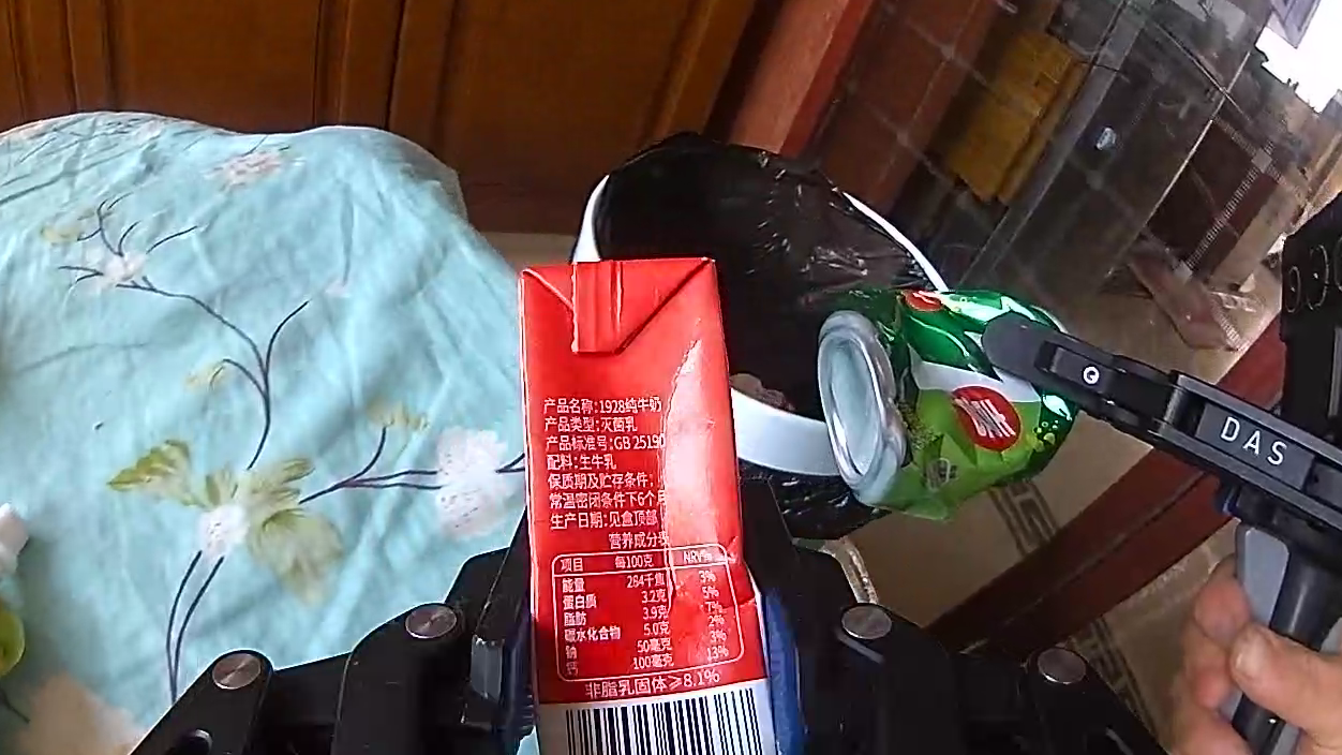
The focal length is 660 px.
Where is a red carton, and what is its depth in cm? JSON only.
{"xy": [651, 660], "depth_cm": 8.2}
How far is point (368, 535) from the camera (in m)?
0.195
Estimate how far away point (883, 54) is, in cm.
70.3
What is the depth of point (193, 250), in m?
0.251
